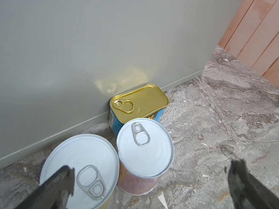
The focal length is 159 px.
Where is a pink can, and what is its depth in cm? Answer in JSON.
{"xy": [144, 150], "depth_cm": 19.8}
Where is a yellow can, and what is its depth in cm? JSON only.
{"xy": [79, 170], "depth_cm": 16.5}
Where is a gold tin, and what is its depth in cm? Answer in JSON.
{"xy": [138, 100], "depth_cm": 26.7}
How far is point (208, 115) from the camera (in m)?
0.356
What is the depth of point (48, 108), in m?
0.187
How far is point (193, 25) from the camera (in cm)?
27.7
